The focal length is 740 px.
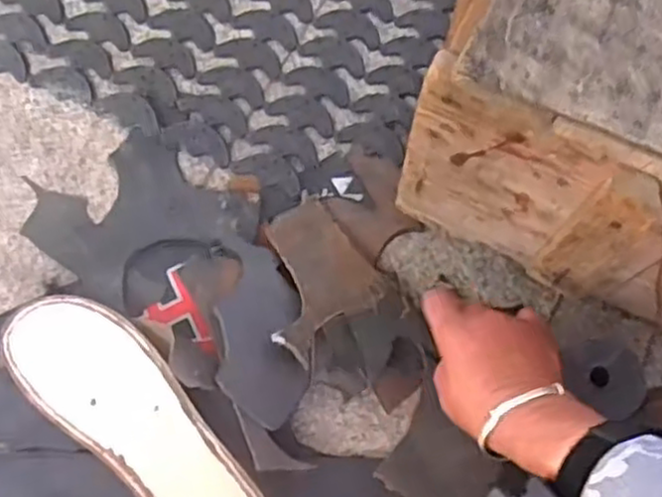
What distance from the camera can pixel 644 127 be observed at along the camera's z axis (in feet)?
1.22

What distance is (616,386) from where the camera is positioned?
1.546 feet

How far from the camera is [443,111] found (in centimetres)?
44.1

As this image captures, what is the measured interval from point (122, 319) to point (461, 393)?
25.1 cm

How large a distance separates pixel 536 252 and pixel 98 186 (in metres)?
0.34

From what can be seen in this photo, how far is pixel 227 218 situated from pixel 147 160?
3.42 inches

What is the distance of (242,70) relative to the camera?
63.1 centimetres

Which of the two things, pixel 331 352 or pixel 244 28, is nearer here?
pixel 331 352

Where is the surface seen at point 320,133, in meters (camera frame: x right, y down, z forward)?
(-0.009, -0.095, 0.615)

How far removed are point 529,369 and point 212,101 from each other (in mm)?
340

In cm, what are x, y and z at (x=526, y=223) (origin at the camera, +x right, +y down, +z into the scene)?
(13.3, -1.7, 50.8)

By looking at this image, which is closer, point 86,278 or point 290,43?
point 86,278

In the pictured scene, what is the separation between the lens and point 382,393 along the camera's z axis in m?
0.53

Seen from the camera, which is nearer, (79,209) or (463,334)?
(463,334)

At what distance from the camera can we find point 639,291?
1.644 feet

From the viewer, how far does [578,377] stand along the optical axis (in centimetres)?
47.7

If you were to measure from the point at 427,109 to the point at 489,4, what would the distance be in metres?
0.08

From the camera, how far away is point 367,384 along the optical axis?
0.53 meters

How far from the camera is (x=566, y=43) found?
0.38 m

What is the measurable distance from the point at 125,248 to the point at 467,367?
281 millimetres

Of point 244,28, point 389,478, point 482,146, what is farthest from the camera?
point 244,28

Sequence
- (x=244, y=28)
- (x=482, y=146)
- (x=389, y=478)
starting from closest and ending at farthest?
(x=482, y=146) < (x=389, y=478) < (x=244, y=28)

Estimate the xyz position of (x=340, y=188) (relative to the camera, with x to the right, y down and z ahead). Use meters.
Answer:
(0.008, -0.048, 0.597)
